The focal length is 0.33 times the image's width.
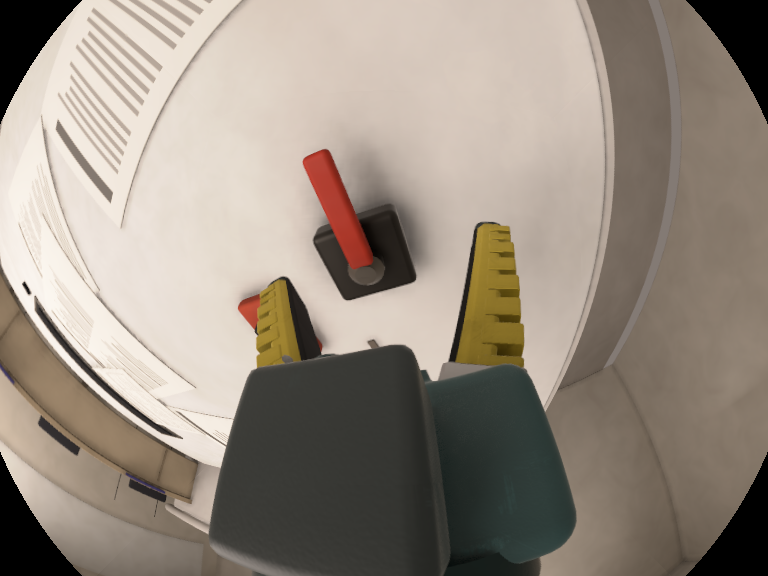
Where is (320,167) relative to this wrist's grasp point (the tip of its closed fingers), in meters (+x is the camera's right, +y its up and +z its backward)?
(-0.037, 0.062, 0.006)

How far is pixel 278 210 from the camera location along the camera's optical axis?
19.8cm

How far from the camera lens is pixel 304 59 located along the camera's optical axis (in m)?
0.123

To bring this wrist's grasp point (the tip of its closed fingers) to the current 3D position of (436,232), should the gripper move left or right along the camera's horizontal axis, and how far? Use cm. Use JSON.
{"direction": "right", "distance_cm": 4.7}

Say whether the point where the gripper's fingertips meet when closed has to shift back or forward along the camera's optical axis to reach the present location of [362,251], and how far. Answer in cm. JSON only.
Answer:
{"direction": "forward", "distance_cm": 3.1}

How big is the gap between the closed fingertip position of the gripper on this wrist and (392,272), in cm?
6.5

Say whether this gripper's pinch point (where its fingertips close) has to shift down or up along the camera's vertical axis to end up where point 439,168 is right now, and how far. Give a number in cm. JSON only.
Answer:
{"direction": "up", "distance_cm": 8.4}

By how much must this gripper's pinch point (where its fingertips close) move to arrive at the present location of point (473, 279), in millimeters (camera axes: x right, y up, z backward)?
(35, -7, 50)

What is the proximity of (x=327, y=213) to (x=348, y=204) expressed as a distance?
15mm

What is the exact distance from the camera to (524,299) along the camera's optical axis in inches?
10.61

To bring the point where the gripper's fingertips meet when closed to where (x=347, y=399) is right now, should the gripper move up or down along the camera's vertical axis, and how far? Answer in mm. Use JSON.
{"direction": "down", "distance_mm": 25}

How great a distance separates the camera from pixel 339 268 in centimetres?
20.2

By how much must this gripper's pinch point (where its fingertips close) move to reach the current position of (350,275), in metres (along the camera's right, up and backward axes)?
(-0.025, -0.001, -0.049)

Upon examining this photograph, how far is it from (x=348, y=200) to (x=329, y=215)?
0.016 metres

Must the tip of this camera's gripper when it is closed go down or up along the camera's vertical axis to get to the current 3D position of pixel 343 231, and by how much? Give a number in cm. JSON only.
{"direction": "up", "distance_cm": 2.7}

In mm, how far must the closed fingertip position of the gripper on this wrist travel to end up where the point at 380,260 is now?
45

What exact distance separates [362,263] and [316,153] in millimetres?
82

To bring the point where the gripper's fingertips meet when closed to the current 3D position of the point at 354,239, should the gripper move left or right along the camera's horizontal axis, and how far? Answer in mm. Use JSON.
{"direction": "left", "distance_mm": 19}

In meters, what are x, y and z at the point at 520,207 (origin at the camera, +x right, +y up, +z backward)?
(0.126, 0.074, -0.200)

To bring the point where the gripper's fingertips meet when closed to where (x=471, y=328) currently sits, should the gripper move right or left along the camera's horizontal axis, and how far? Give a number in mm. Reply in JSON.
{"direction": "right", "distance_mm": 28}
